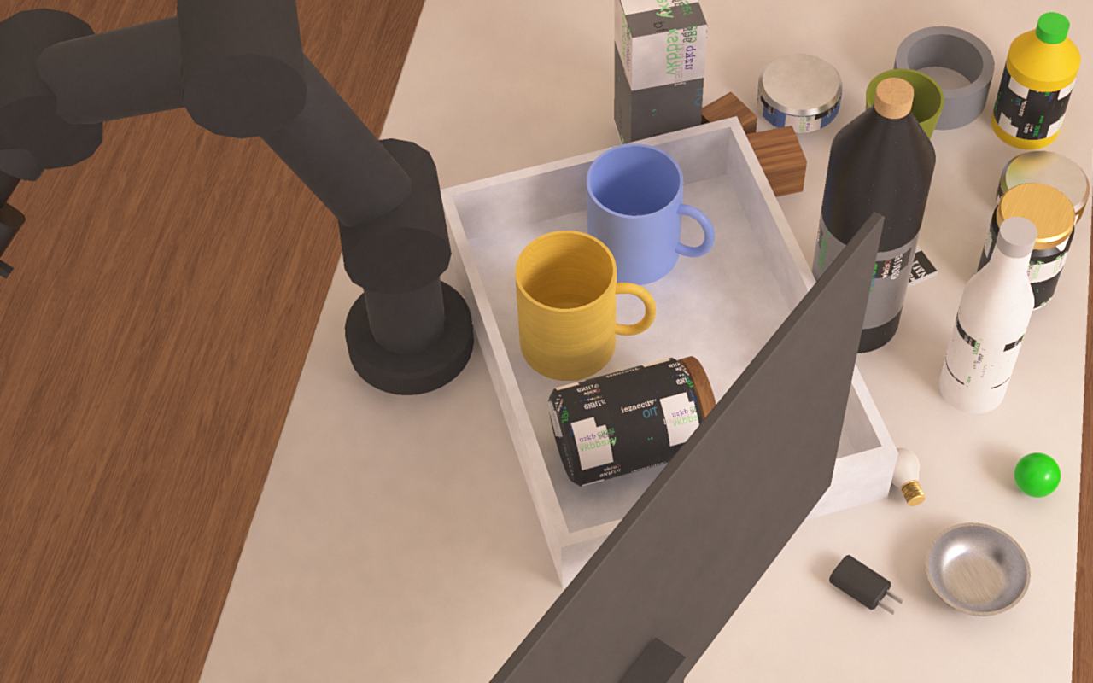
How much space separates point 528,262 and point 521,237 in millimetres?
135

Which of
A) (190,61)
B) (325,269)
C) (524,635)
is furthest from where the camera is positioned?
(325,269)

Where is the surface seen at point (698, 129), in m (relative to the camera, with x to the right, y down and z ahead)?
(0.147, -0.205, 1.761)

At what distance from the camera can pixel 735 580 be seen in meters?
1.36

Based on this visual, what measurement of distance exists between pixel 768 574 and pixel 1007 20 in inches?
28.22

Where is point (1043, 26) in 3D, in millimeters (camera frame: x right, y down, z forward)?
(472, -300, 1732)

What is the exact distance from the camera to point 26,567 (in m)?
2.61

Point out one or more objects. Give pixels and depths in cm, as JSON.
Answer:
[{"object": "block", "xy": [780, 159], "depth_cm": 177.2}]

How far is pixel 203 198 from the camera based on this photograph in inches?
117.59

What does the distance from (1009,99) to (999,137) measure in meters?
0.06

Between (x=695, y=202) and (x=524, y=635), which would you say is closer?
(x=524, y=635)

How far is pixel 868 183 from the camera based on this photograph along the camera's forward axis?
1506mm

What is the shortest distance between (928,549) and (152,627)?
53.02 inches

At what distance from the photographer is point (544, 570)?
1.58 metres

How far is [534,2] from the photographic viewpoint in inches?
77.52

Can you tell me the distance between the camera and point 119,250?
293.0 cm

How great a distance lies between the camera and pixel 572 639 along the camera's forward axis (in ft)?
3.53

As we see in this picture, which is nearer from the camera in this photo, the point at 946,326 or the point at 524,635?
the point at 524,635
